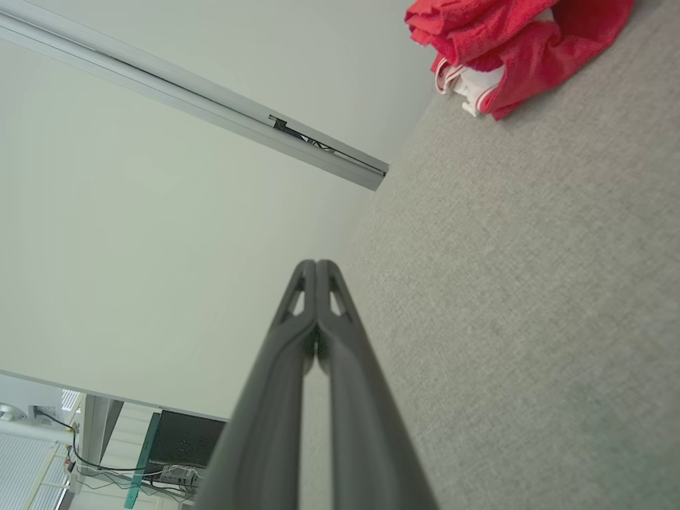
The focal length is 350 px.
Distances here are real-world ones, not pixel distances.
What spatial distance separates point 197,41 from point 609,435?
26.88 inches

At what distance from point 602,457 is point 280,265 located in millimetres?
745

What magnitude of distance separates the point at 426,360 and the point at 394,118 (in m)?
0.545

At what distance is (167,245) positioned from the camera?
770 mm

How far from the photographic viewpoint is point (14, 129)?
593mm

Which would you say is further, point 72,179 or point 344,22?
point 72,179

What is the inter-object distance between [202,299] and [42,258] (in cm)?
37.4

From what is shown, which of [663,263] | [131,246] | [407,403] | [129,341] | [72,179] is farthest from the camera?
[129,341]

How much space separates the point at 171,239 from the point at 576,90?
0.769 meters

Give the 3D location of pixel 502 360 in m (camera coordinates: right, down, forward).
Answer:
(0.081, 0.053, 0.180)

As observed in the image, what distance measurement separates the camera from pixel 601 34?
180 mm

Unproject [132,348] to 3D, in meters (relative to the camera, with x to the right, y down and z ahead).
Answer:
(-0.590, 0.264, 0.954)

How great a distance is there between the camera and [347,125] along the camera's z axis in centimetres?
65.8

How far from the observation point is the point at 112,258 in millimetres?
776

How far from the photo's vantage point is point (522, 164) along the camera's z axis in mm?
210

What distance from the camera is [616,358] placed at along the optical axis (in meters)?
0.137

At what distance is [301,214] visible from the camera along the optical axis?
756mm

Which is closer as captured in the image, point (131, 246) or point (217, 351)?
point (131, 246)

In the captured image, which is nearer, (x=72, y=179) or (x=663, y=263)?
(x=663, y=263)

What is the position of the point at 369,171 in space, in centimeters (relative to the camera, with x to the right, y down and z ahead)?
(5.9, -17.6, 72.4)

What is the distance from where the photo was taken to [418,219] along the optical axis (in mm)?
292

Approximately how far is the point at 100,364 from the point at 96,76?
806 mm

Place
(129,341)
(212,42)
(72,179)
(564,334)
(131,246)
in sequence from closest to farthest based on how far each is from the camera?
(564,334) < (212,42) < (72,179) < (131,246) < (129,341)
